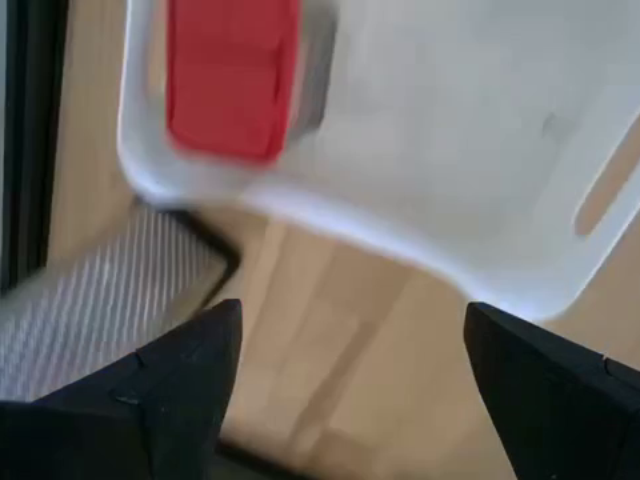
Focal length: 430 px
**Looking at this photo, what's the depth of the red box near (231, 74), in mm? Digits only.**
153

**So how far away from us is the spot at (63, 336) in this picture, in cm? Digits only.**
17.1

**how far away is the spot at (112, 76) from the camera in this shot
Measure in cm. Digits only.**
24.9

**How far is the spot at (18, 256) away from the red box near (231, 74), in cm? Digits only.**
23.6

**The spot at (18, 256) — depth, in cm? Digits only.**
29.2

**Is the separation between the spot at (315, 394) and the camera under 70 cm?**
Yep.

